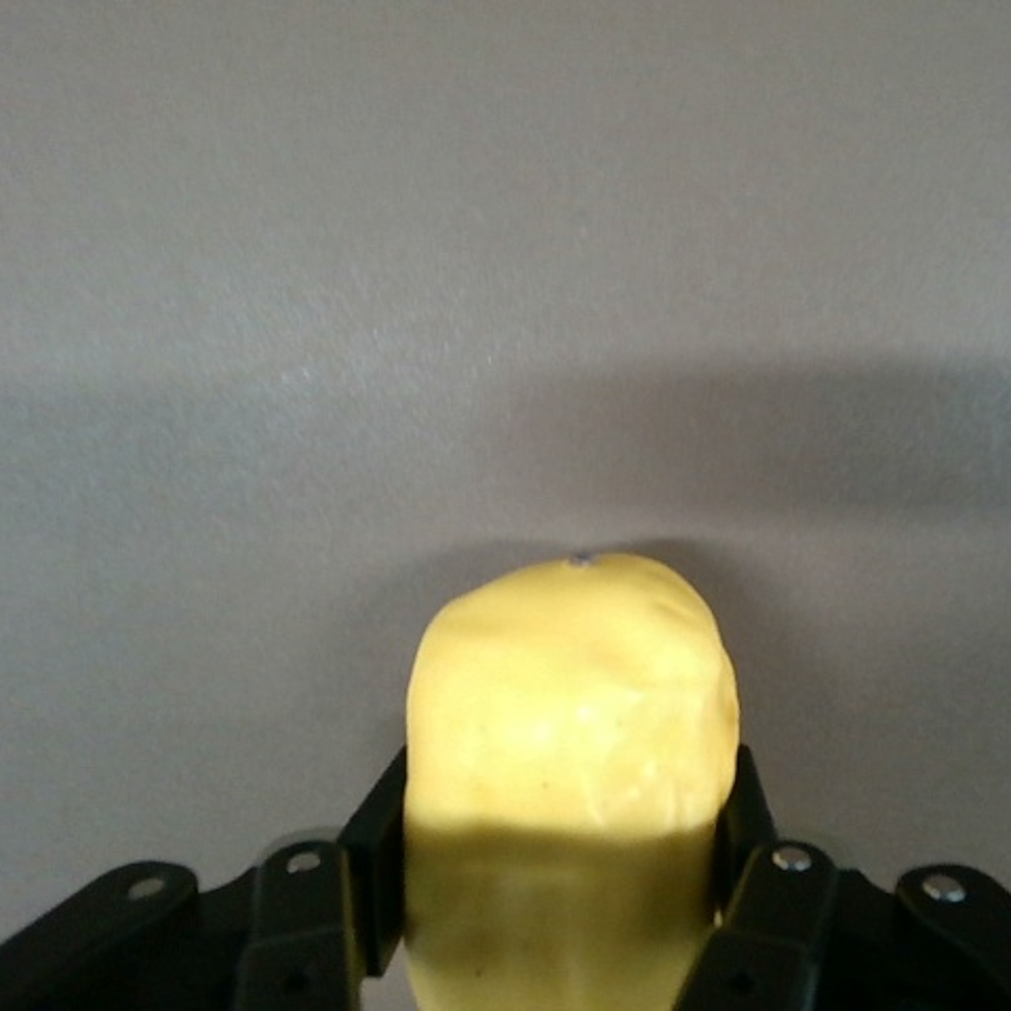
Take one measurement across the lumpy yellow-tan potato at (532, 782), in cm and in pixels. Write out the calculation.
Actual span ≈ 5.2 cm
Endpoints: (409, 782), (731, 782)
Span in the image = 731 − 409 = 322 px
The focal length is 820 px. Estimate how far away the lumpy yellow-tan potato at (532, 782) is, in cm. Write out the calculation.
Distance = focal length × actual span / span in the image = 820 × 5.2 / 322 = 13.2 cm
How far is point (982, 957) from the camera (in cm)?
9.3
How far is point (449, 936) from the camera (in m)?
0.128
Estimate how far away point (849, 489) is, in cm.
15.8
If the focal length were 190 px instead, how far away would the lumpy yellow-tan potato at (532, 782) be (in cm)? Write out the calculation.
Distance = focal length × actual span / span in the image = 190 × 5.2 / 322 = 3.1 cm
